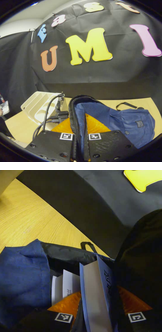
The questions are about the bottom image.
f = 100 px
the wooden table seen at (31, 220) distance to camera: 0.239 m.
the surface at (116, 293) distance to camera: 0.107 m.
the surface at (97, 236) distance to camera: 0.462 m.
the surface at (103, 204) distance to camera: 0.331 m.
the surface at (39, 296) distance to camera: 0.115 m.
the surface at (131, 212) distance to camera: 0.339 m.
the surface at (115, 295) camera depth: 0.104 m.
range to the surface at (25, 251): 0.131 m.
